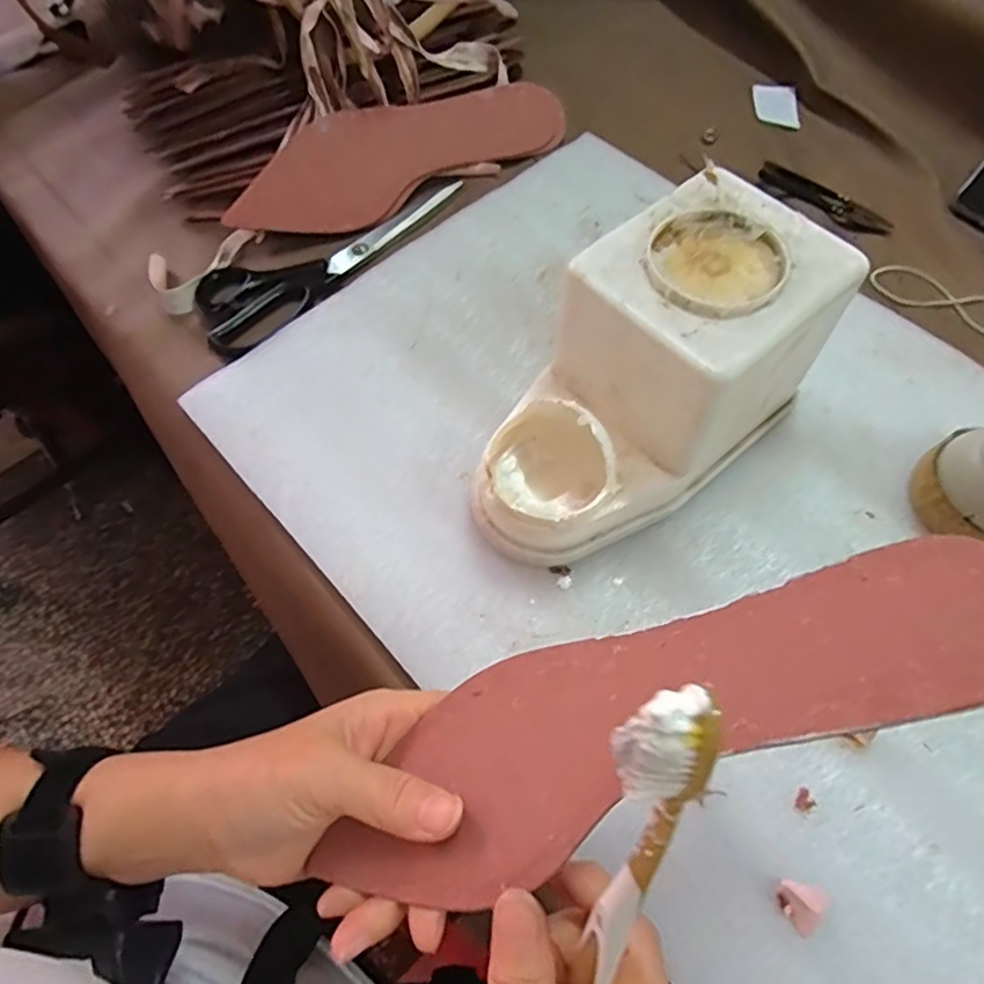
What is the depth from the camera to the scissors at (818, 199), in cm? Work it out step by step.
Opposite edges: (759, 169), (889, 234)
Real span parallel to the image plane ≈ 10.8 cm
Span in the image = √((889 - 759)² + (234 - 169)²) = 145 px
Focal length ≈ 640 px
Depth = focal length · real span / span in the image = 640 · 10.8 / 145 = 47.7 cm
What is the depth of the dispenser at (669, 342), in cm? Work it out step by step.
Opposite edges: (752, 184), (534, 565)
Real span parallel to the image plane ≈ 22.8 cm
Span in the image = √((752 - 534)² + (565 - 184)²) = 439 px
Depth = focal length · real span / span in the image = 640 · 22.8 / 439 = 33.2 cm
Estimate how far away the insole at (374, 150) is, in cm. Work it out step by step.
Opposite edges: (222, 217), (562, 104)
Real span parallel to the image plane ≈ 26.9 cm
Span in the image = √((562 - 222)² + (217 - 104)²) = 358 px
Depth = focal length · real span / span in the image = 640 · 26.9 / 358 = 48.1 cm
